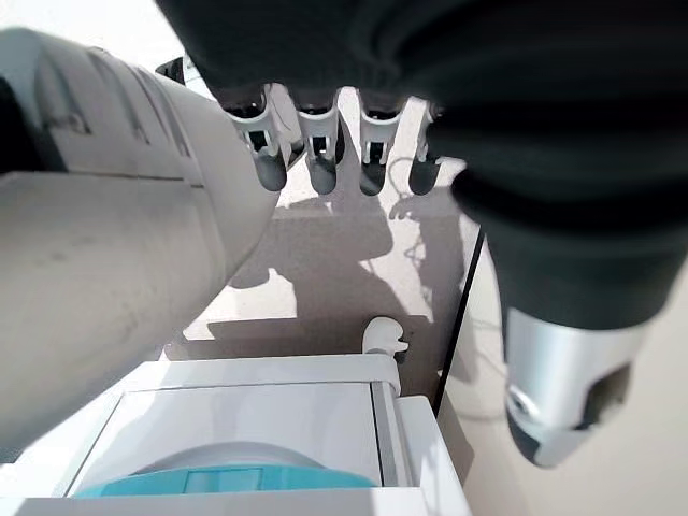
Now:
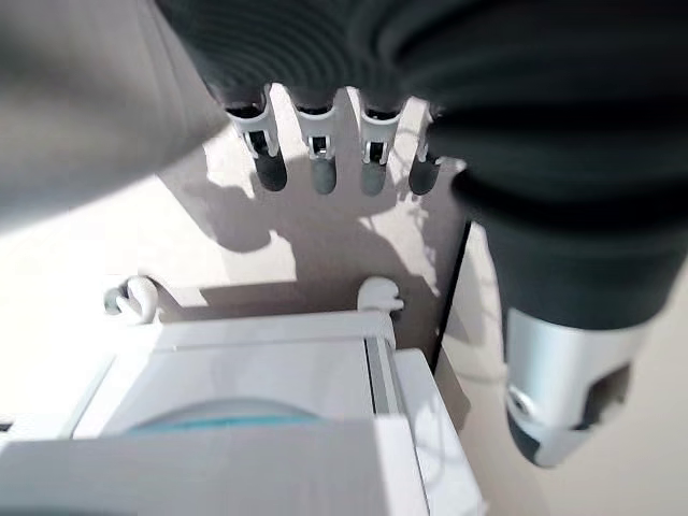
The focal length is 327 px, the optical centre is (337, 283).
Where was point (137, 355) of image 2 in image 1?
[141, 393]
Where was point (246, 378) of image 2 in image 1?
[249, 422]
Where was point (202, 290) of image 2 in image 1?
[210, 325]
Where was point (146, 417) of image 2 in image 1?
[149, 461]
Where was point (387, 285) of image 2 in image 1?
[391, 326]
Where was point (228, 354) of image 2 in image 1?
[232, 394]
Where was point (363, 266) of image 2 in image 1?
[366, 305]
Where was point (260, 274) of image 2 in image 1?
[266, 312]
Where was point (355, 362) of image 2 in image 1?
[358, 407]
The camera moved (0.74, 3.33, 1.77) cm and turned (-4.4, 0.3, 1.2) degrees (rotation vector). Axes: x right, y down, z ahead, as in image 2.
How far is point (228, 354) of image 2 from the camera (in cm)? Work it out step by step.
Match in image 1: (232, 394)
Lens distortion: small
With the camera's turn undone = (232, 394) rotated by (4.4, -0.3, -1.2) degrees = (235, 369)
Shift in y = 369 - 354 = 15 px
Pixels from centre = 369 - 283 = 86 px
Depth = (focal length · move down - pixels from centre · move ahead) / shift = (327 · 3.33 - 86 · 1.77) / 15 = (1088.91 - 152.22) / 15 = 936.69 / 15 = 62.4 cm
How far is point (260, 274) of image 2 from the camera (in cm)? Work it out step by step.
Match in image 1: (266, 312)
Lens distortion: small
With the camera's turn undone = (266, 312) rotated by (4.4, -0.3, -1.2) degrees = (265, 288)
Shift in y = 288 - 274 = 14 px
Pixels from centre = 288 - 283 = 5 px
Depth = (focal length · move down - pixels from centre · move ahead) / shift = (327 · 3.33 - 5 · 1.77) / 14 = (1088.91 - 8.85) / 14 = 1080.06 / 14 = 77.1 cm
